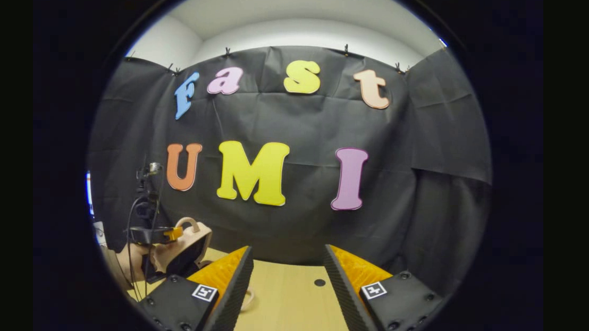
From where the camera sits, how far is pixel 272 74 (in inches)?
32.15

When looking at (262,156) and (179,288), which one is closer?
(179,288)

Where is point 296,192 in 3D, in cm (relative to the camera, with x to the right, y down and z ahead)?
(1.0, 13.7, 78.2)

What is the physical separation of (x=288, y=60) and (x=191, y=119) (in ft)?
2.248

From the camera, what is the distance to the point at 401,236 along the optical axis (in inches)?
30.67

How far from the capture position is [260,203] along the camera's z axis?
2.603 feet

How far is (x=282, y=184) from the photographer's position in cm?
79.0

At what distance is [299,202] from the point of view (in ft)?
2.551

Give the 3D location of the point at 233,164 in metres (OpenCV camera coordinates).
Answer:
(-0.292, -0.013, 0.810)

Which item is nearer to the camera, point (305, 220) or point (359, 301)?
point (359, 301)

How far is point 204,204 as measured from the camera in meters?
0.836

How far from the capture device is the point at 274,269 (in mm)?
742

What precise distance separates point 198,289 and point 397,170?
0.940 meters

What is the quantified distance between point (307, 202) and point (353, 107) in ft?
1.881

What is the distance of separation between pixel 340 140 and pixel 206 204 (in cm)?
77.9

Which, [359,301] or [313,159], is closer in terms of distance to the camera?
[359,301]

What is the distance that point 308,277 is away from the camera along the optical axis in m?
0.695

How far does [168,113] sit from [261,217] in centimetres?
100.9

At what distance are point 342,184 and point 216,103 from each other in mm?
825

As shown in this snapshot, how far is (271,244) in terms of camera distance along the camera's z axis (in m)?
0.789

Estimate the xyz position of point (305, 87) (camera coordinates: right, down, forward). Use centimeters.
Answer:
(5.9, -45.3, 81.2)
